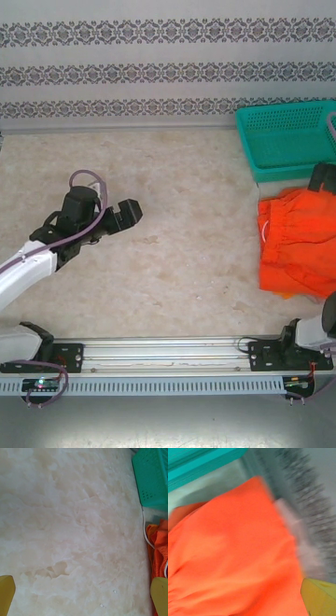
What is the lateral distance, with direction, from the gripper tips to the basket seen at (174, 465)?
It's 14.0cm left.

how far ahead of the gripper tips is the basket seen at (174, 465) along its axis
29.3cm forward.

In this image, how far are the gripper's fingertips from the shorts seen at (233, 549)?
Estimated at 11.6cm.

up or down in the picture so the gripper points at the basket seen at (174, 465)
Up from the camera's view.

